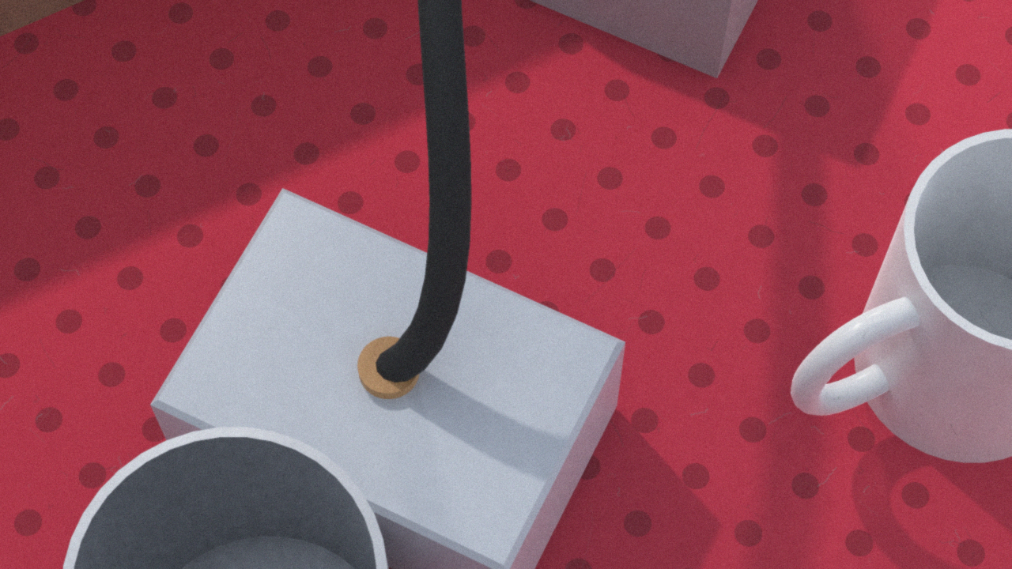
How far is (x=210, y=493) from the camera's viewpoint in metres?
0.605

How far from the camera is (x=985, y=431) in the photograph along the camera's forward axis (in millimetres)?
638

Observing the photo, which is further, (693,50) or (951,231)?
(693,50)

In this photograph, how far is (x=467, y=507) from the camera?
596mm

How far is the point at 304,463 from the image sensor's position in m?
0.570

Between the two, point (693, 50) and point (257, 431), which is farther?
point (693, 50)

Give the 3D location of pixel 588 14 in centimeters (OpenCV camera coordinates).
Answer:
(3.1, -10.0, 72.9)

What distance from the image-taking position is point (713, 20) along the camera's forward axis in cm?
69.4

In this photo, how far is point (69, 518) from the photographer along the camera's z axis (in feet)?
2.156

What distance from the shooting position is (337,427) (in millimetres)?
607

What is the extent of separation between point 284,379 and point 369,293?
0.128ft

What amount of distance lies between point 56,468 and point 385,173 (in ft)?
0.511

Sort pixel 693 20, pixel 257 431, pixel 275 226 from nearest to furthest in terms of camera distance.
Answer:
pixel 257 431
pixel 275 226
pixel 693 20

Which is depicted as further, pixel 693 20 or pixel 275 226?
pixel 693 20

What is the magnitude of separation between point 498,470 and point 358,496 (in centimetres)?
5.9

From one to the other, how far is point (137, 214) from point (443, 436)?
6.55 inches

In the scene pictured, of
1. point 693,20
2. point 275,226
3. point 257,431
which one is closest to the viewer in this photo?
point 257,431

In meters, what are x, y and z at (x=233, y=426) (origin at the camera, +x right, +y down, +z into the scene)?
(-0.084, 0.044, 0.607)

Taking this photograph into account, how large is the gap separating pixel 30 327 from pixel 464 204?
0.669ft

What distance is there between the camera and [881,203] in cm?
70.6

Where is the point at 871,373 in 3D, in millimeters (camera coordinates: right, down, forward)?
(120, 29, 649)

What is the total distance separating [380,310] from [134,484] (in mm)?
101

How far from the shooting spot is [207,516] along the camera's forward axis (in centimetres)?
62.1
